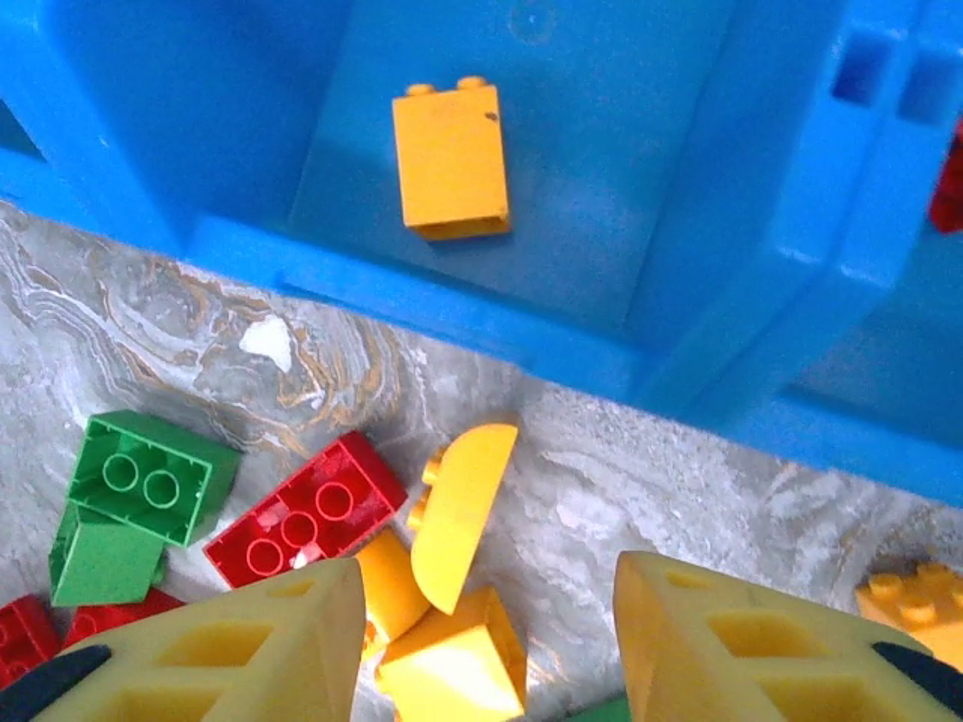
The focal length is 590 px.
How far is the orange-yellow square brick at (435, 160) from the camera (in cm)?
17.8
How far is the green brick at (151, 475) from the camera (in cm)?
19.9
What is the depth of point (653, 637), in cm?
7.4
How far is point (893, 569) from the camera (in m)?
0.202
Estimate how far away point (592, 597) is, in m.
0.212
